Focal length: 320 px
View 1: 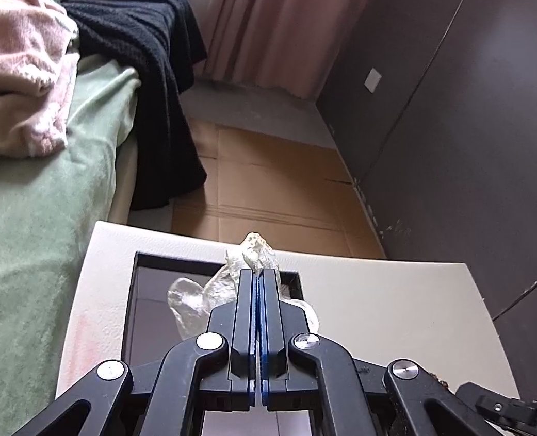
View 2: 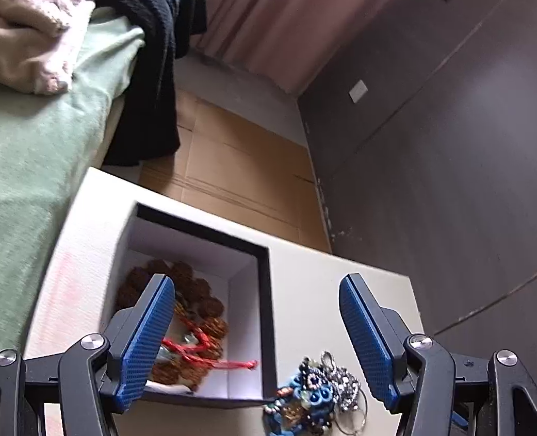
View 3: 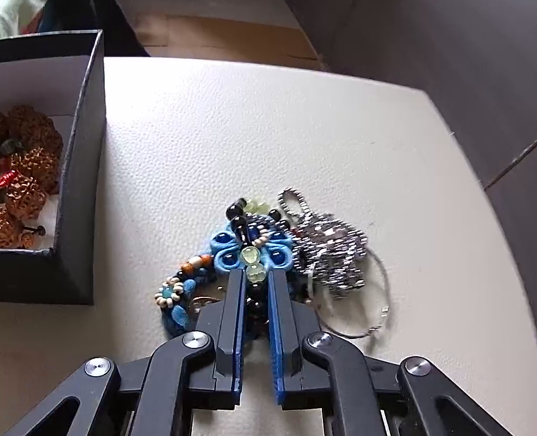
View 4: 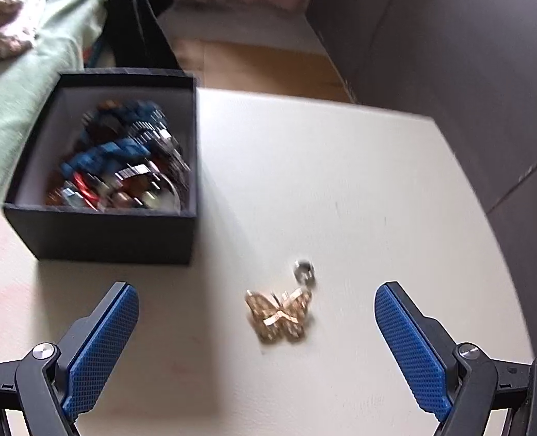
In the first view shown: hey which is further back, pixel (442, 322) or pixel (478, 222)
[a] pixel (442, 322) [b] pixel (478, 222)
[b] pixel (478, 222)
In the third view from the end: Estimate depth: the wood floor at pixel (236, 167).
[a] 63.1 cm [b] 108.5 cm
[b] 108.5 cm
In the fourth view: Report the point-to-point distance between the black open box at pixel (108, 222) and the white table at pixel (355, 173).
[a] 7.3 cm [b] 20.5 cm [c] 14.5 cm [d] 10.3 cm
[b] 20.5 cm
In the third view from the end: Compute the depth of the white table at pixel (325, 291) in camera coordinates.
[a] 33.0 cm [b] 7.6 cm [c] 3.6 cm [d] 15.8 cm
[a] 33.0 cm
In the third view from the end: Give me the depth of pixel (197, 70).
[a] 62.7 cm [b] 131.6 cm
[b] 131.6 cm
